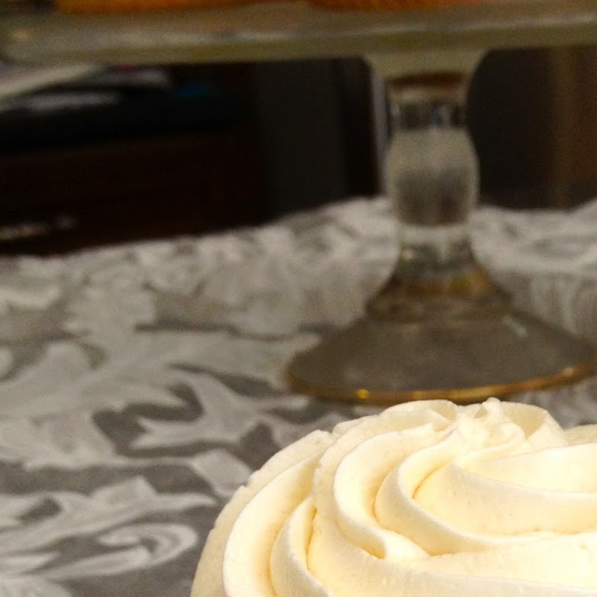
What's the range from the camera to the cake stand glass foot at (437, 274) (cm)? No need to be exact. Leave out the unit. 56
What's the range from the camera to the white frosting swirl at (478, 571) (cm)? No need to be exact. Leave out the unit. 28
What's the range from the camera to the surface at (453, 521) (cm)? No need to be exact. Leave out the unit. 29
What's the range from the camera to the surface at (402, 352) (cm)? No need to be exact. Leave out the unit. 54
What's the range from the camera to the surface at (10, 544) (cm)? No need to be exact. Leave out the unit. 42
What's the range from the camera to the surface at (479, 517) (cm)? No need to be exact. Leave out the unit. 29
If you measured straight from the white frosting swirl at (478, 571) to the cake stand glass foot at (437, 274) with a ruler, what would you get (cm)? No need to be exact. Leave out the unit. 29
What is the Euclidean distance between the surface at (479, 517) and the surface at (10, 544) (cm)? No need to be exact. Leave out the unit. 16
